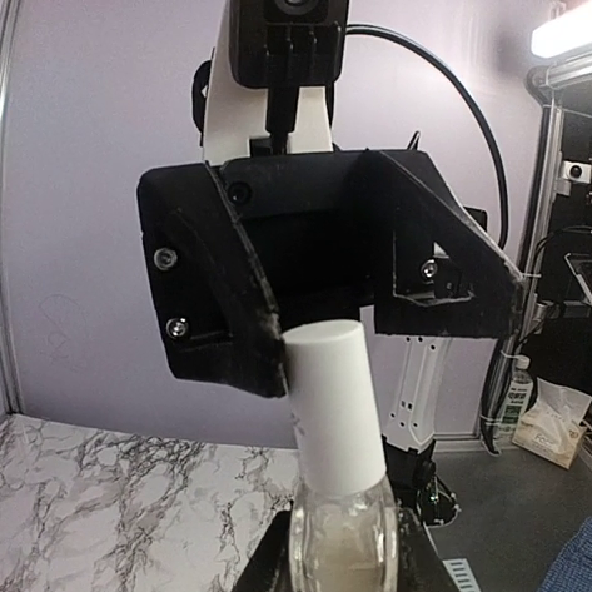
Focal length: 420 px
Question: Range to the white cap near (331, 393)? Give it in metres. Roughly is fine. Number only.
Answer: 0.07

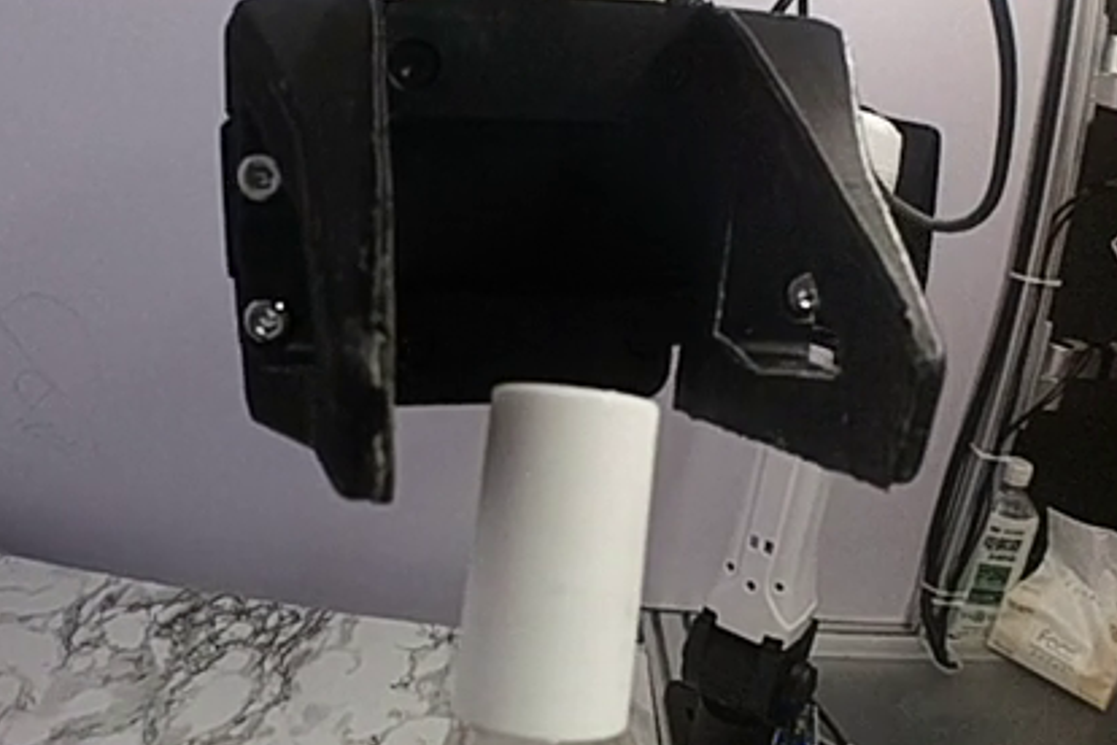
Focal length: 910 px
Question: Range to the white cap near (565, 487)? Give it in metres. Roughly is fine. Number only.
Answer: 0.08

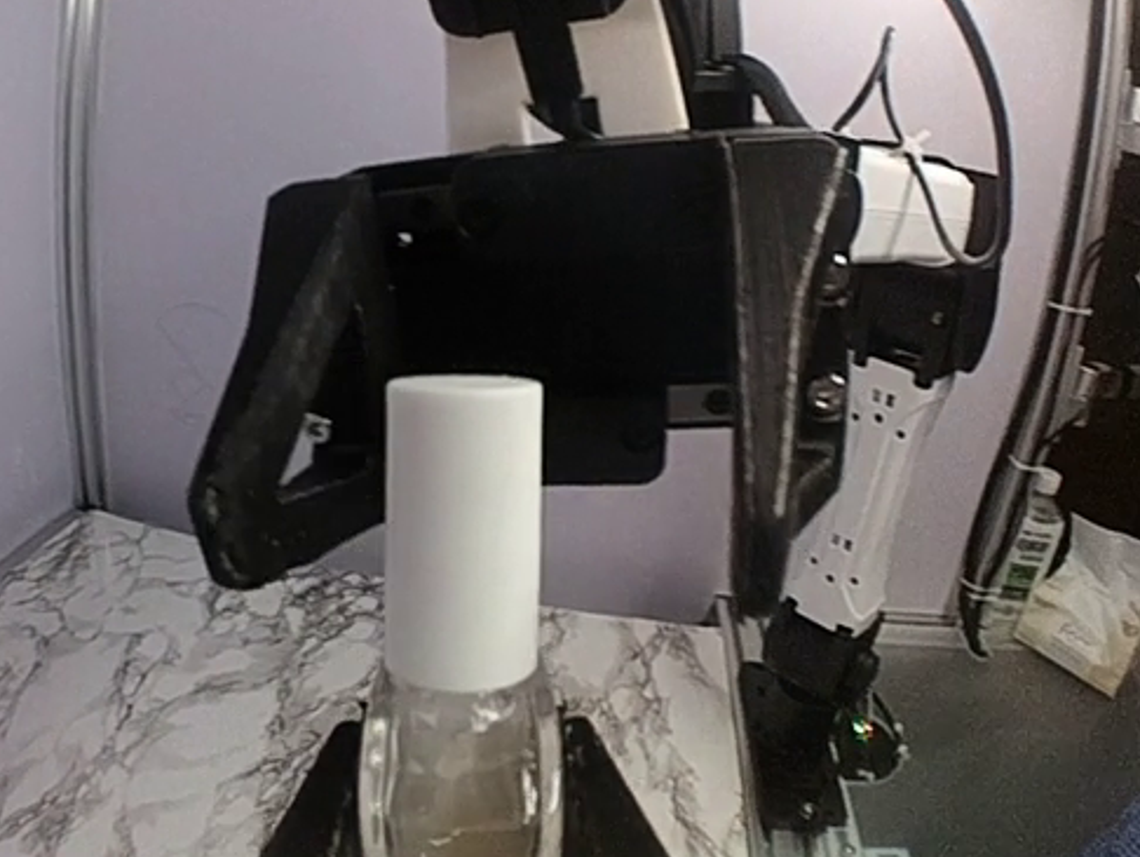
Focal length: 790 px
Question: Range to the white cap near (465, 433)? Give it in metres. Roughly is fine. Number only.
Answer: 0.07

